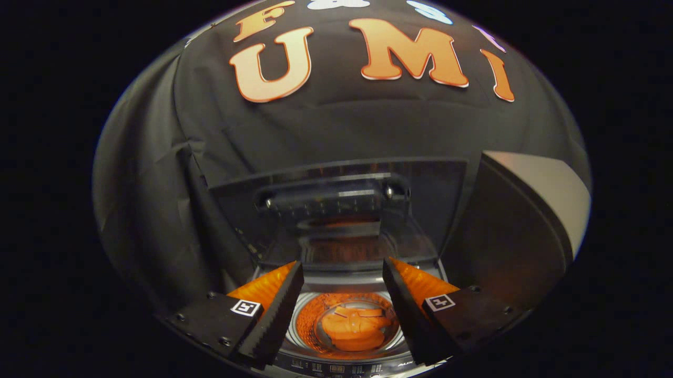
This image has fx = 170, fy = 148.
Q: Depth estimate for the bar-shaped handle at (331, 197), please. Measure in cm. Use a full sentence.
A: The range from the camera to the bar-shaped handle at (331, 197) is 19.4 centimeters.
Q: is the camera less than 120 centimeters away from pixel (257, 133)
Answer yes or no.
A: yes
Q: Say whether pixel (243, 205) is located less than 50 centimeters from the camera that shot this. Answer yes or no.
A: yes
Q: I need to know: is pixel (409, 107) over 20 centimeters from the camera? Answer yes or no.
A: yes
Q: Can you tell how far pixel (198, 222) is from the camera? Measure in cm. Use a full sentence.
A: In this image, the depth of pixel (198, 222) is roughly 53.1 centimeters.
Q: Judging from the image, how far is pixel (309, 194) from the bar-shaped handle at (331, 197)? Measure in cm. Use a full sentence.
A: In the real scene, pixel (309, 194) and the bar-shaped handle at (331, 197) are separated by 2.6 centimeters, point to point.
